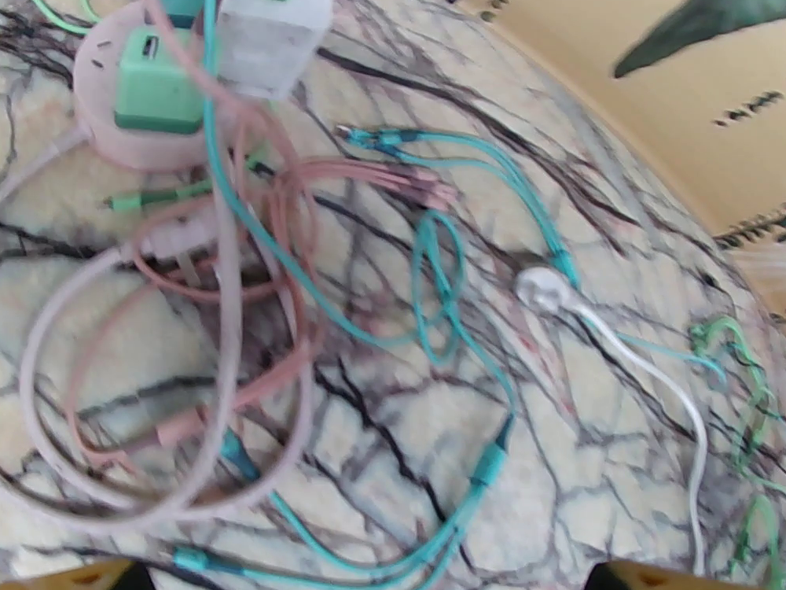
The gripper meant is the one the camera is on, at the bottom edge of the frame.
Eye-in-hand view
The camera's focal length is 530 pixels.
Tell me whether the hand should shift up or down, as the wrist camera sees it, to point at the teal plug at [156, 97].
Up from the camera's view.
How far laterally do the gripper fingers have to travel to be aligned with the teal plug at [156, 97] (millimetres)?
About 76 mm to the left.
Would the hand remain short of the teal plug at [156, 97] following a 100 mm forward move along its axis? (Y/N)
Y.
